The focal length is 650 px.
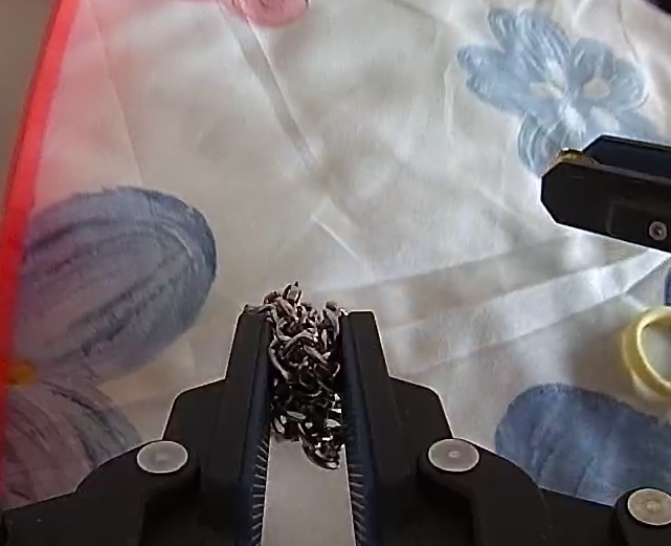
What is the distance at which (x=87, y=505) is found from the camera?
0.239 ft

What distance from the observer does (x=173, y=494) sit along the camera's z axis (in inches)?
3.06

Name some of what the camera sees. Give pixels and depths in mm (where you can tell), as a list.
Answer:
- red tray [29, 124]: 173 mm
- silver chain [302, 375]

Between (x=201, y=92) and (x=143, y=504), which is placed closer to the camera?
(x=143, y=504)

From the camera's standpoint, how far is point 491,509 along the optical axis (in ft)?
0.243

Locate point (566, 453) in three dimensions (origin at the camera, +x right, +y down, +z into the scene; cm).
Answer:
(6.8, 5.5, 17.9)

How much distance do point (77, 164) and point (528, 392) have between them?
161 millimetres

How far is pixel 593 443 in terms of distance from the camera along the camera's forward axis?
0.181 meters

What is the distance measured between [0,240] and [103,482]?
0.099 meters

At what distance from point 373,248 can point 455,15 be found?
0.139 metres

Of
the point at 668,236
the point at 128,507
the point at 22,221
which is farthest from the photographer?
the point at 22,221

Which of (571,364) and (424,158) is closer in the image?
(571,364)

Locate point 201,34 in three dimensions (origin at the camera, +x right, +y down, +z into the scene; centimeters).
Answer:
(-5.3, -9.4, 24.0)

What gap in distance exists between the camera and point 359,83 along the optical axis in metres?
0.244

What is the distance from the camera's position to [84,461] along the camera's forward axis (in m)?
0.154

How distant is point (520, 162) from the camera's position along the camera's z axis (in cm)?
24.3

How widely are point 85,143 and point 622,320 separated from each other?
0.637 feet

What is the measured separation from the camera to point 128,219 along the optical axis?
19.3 centimetres
